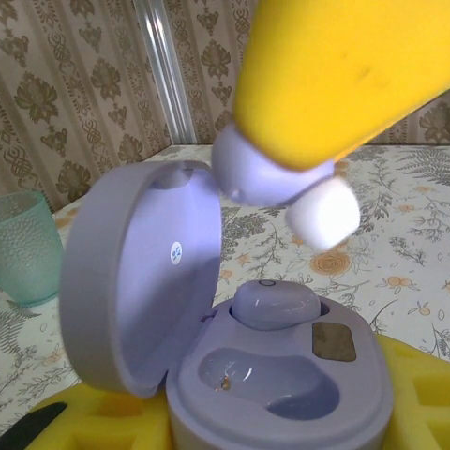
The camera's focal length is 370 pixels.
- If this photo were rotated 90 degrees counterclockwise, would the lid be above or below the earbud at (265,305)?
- Below.
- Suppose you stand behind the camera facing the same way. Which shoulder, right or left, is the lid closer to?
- Left.
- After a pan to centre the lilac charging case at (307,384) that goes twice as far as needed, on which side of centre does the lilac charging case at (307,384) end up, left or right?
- Left.
